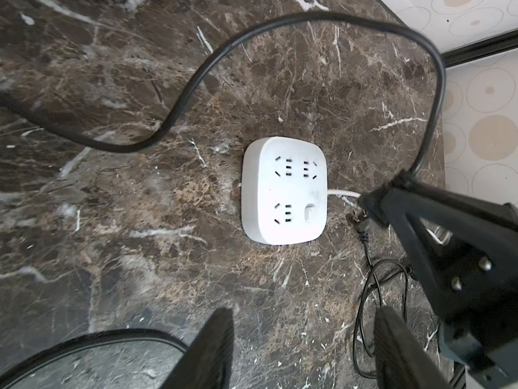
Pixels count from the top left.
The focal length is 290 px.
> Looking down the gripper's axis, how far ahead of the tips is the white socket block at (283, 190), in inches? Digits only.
7
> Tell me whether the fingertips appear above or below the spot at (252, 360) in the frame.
above
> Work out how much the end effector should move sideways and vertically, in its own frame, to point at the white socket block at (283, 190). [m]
left 0.02 / down 0.06
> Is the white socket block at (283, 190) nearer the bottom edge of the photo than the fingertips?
no
